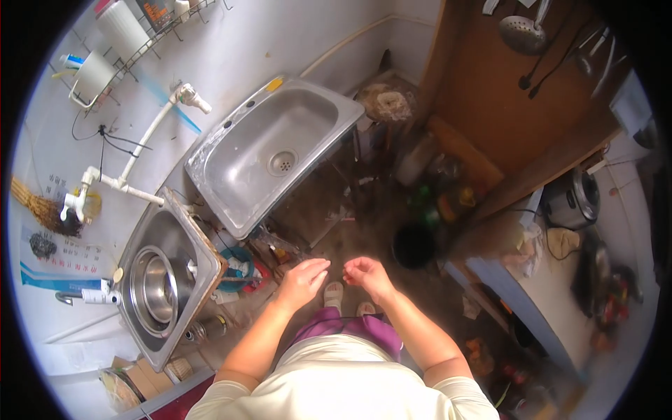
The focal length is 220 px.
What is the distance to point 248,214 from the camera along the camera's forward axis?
1.525 feet

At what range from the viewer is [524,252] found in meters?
0.52

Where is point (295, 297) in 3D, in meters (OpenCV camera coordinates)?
(-0.079, 0.138, 0.374)

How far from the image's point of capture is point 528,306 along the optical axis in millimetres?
622

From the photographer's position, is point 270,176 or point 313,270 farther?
point 270,176

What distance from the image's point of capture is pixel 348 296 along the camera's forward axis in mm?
1335

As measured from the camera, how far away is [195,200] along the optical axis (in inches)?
25.84

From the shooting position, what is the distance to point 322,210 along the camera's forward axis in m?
1.27

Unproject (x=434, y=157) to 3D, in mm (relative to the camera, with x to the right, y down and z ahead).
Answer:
(522, -352, 1060)

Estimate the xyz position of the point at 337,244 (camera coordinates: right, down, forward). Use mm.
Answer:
(-8, 138, 1307)

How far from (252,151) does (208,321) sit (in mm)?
1119

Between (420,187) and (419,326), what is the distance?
3.111 ft

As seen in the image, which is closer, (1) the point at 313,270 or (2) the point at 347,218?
(1) the point at 313,270

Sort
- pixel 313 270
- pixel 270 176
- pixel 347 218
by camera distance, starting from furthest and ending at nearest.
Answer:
pixel 347 218
pixel 270 176
pixel 313 270

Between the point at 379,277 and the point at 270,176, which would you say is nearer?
the point at 379,277

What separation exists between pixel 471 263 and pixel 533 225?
0.36 metres

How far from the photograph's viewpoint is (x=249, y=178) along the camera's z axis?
0.63m

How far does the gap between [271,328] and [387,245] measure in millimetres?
1046

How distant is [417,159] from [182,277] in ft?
3.94

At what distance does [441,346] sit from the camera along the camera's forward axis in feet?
1.04

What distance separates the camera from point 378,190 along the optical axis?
129.3 cm

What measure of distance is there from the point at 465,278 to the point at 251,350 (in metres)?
1.17

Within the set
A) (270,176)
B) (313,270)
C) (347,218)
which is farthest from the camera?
(347,218)
